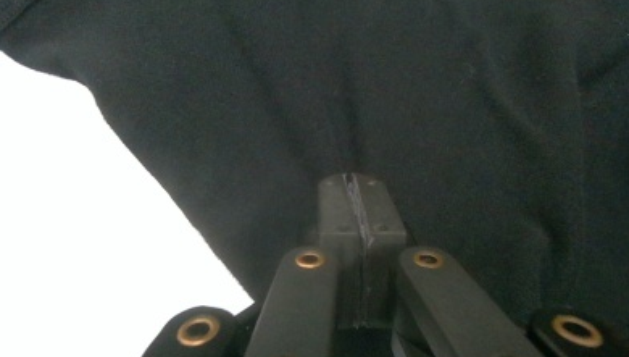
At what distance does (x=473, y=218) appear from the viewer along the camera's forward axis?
17.3 cm

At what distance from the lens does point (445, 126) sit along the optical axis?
186 mm

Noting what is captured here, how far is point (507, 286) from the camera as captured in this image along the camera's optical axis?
0.164m

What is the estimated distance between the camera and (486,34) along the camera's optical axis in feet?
0.665

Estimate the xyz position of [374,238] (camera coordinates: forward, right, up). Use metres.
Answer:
(0.083, 0.014, -0.014)

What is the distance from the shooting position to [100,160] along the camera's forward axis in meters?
0.160

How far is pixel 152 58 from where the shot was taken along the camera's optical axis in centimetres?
17.1

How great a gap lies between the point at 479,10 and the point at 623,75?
3.72 inches

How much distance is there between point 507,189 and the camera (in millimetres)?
179

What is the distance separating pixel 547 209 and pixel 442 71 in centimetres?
9.1

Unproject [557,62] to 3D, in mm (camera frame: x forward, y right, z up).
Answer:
(198, 138, 66)

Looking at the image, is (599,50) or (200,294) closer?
(200,294)

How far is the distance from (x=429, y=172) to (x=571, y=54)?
11.6 centimetres

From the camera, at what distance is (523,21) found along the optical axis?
0.682ft

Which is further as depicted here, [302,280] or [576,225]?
[576,225]

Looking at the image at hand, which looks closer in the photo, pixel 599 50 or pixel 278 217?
pixel 278 217

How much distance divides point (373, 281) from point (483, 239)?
10.9 centimetres

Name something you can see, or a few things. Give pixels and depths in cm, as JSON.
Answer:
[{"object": "cloth", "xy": [423, 92], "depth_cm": 19.0}]
